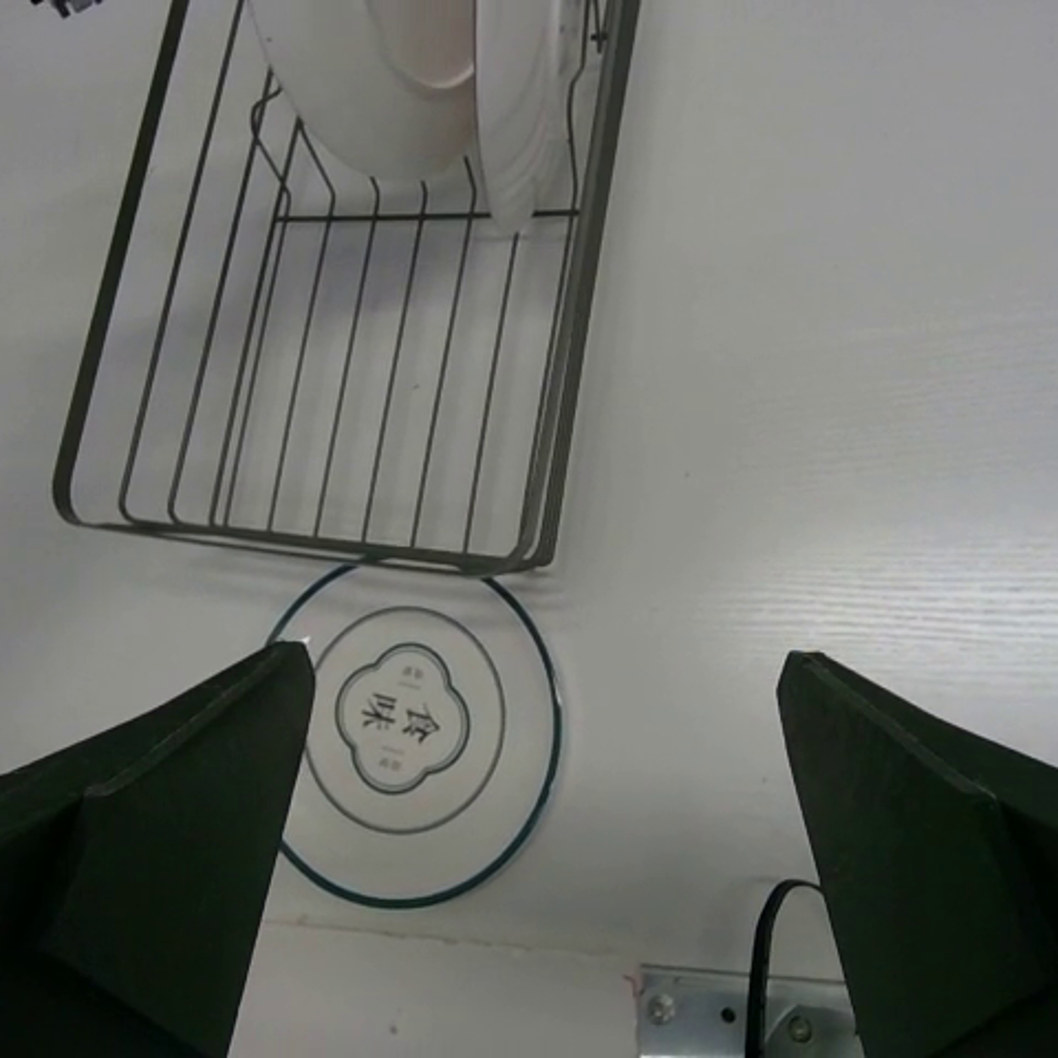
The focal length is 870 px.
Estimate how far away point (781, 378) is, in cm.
43.7
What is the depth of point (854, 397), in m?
0.42
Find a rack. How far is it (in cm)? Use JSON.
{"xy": [329, 369], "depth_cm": 51.8}
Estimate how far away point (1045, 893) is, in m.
0.07
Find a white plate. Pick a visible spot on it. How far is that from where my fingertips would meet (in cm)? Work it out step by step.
Where the fingertips would meet: at (537, 665), depth ≈ 14.9 cm
White plate: at (373, 76), depth ≈ 33.2 cm
Ahead = object depth - fingertip depth = 33.2 - 14.9 = 18.3 cm
Right of the fingertips ≈ -6.7 cm
Down from the fingertips ≈ -20.0 cm
Straight-line distance = √(ahead² + right² + down²) = √(18.3² + (-6.7)² + (-20.0)²) = 27.9 cm
